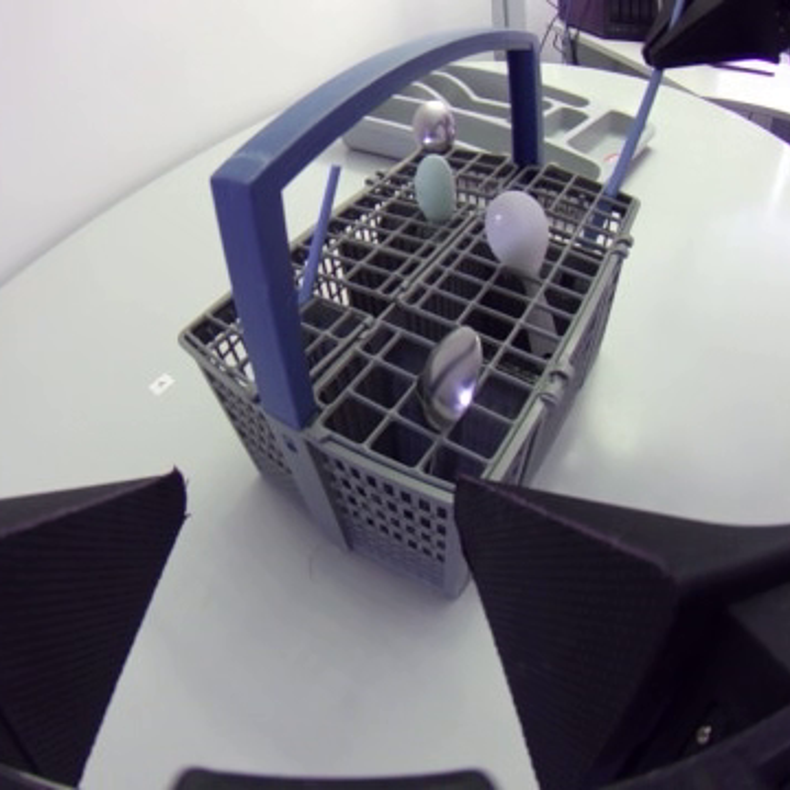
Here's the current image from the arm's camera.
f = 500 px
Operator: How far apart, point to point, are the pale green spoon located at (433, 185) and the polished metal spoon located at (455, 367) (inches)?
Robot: ~4.5 in
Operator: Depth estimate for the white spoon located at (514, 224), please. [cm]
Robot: ~18.6 cm
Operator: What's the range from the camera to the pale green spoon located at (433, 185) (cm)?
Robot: ~22.8 cm
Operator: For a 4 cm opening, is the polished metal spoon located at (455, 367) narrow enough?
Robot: yes
